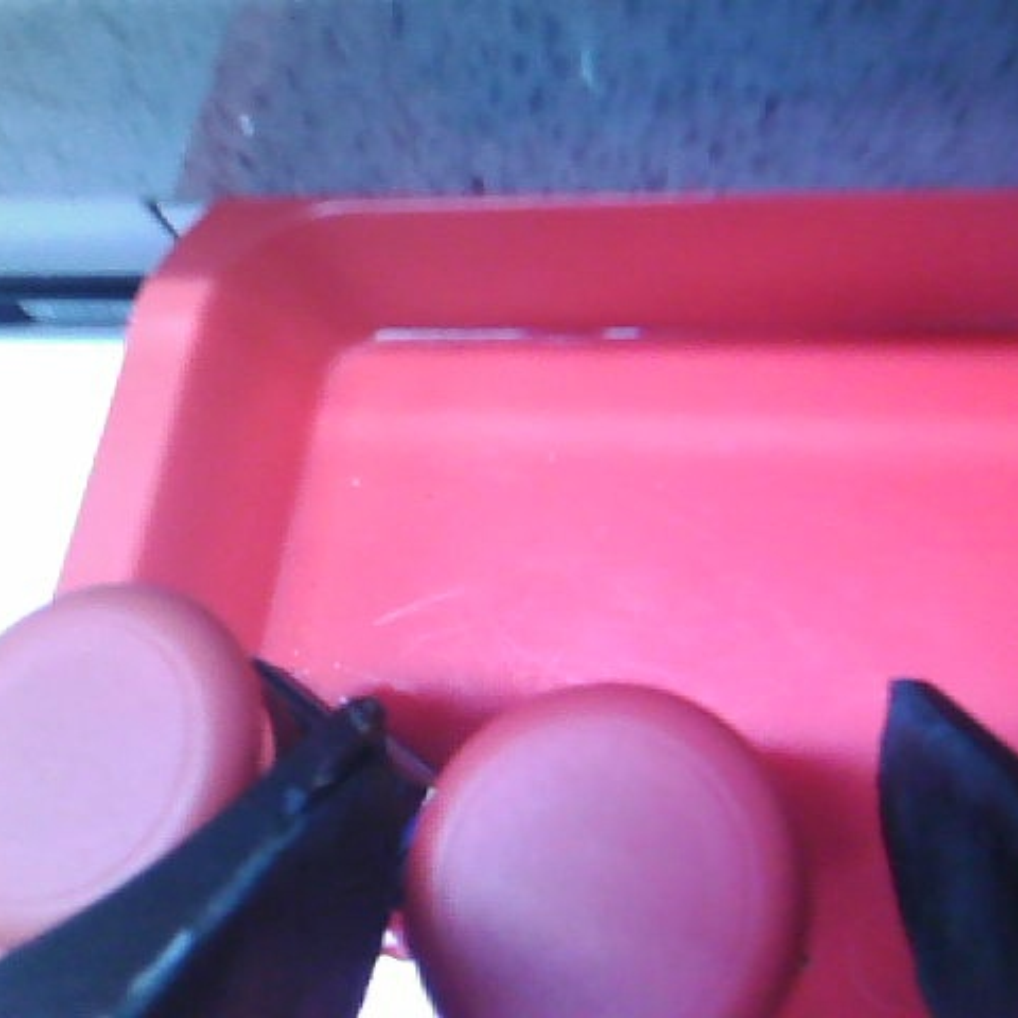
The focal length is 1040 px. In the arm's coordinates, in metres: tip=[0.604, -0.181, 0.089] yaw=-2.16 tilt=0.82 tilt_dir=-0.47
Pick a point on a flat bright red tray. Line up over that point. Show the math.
Flat bright red tray: at (804, 488)
Going straight down, the gripper lands at: (654, 771)
Offset right in the image ~ 0.023 m
Offset up in the image ~ 0.060 m
Image right, in the arm's axes = (cos(yaw), sin(yaw)) = (cos(-2.16), sin(-2.16)) = (-0.556, -0.831)
Image up, in the arm's axes = (-sin(yaw), cos(yaw)) = (0.831, -0.556)
Move = offset right * image right + offset up * image up = 0.023 * (-0.556, -0.831) + 0.060 * (0.831, -0.556) = (0.037, -0.052) m
Goal = tip + move = (0.604, -0.181) + (0.037, -0.052) = (0.641, -0.233) m
Distance to move = sqrt(0.037**2 + (-0.052)**2) = 0.064 m
Lined up before the move (within 0.02 m)? 0.064 >= 0.02, so no
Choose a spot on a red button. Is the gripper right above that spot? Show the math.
Red button: at (603, 851)
Going straight down, the gripper lands at: (654, 771)
Offset right in the image ~ -0.001 m
Offset up in the image ~ -0.011 m
Image right, in the arm's axes = (cos(yaw), sin(yaw)) = (cos(-2.16), sin(-2.16)) = (-0.556, -0.831)
Image up, in the arm's axes = (-sin(yaw), cos(yaw)) = (0.831, -0.556)
Move = offset right * image right + offset up * image up = -0.001 * (-0.556, -0.831) + (-0.011) * (0.831, -0.556) = (-0.009, 0.007) m
Goal = tip + move = (0.604, -0.181) + (-0.009, 0.007) = (0.595, -0.174) m
Distance to move = sqrt((-0.009)**2 + 0.007**2) = 0.011 m
Lined up (within 0.02 m)? 0.011 < 0.02, so yes
